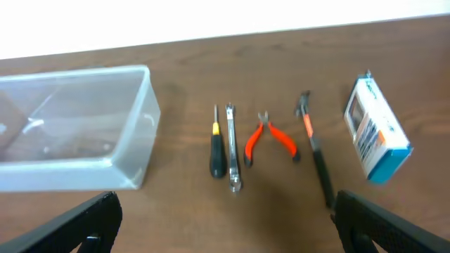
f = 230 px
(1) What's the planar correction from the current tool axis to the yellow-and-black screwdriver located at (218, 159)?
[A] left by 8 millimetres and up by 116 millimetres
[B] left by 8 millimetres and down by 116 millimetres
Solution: [B] left by 8 millimetres and down by 116 millimetres
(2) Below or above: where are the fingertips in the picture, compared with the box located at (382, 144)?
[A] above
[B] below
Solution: [B] below
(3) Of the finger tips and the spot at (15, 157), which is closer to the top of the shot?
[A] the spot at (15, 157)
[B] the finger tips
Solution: [A] the spot at (15, 157)
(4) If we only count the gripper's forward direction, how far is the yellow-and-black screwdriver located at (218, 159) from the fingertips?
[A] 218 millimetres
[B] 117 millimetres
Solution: [A] 218 millimetres
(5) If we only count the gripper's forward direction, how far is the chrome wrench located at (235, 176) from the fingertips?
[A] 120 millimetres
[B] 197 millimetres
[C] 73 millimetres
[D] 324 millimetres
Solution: [B] 197 millimetres
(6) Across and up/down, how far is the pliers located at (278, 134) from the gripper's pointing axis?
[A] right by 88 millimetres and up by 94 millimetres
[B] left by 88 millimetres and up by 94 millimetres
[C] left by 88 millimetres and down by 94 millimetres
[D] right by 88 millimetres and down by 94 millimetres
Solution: [D] right by 88 millimetres and down by 94 millimetres
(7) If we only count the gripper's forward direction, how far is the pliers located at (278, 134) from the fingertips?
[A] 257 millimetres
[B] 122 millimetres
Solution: [A] 257 millimetres
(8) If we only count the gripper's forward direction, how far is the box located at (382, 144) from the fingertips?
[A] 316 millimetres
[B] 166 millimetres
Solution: [B] 166 millimetres
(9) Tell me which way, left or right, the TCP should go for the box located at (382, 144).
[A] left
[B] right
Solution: [B] right
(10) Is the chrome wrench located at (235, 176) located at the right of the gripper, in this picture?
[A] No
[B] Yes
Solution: [B] Yes
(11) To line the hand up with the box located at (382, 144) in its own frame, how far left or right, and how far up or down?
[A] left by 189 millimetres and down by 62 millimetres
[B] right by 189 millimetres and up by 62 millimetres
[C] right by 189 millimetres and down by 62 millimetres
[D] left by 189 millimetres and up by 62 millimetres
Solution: [C] right by 189 millimetres and down by 62 millimetres
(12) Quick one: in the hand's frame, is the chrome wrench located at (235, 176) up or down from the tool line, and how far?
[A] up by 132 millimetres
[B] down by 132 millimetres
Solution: [B] down by 132 millimetres
